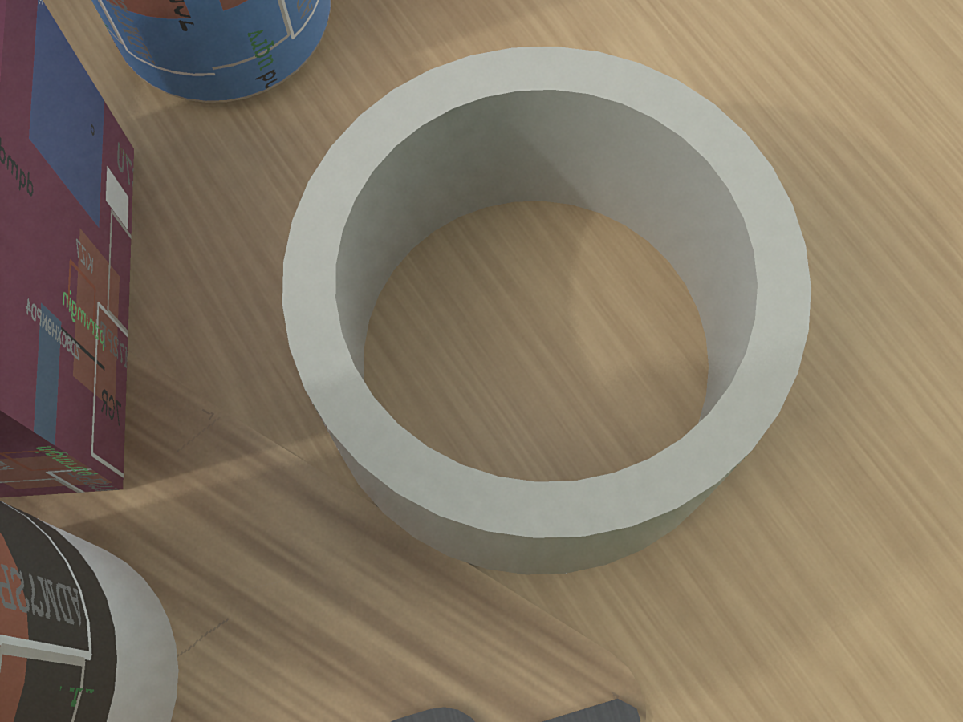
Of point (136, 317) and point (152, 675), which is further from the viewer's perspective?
point (136, 317)

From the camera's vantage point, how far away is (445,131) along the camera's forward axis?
22.1cm

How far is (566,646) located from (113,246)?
5.05 inches

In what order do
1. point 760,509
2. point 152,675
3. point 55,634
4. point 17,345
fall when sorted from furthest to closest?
point 760,509, point 152,675, point 17,345, point 55,634

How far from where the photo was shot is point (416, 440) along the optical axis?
19.5 cm

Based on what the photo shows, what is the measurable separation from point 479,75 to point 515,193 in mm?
45

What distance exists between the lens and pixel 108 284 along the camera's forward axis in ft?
0.79

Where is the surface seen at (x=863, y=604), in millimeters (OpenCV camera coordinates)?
(79, 50, 234)

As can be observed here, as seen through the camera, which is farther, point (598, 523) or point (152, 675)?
point (152, 675)

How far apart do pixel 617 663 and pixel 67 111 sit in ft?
0.51

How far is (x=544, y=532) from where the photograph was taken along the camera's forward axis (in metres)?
0.19

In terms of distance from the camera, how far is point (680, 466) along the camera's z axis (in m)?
0.19

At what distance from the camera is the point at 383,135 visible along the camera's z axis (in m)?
0.21

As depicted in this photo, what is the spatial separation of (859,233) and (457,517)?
0.13 metres

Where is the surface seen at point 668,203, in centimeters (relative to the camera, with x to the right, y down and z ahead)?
(3.9, -3.3, 23.7)

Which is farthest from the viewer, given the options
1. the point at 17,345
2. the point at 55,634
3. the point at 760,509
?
the point at 760,509

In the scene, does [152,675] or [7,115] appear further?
[152,675]

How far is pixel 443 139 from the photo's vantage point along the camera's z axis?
8.81 inches

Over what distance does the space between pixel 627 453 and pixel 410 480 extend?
0.07 meters

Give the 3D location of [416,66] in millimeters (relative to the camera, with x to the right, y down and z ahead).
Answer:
(-16, -71, 274)

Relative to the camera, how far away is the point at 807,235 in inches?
10.21

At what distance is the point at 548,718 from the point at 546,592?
25 mm

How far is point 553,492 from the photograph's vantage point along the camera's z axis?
0.631 ft
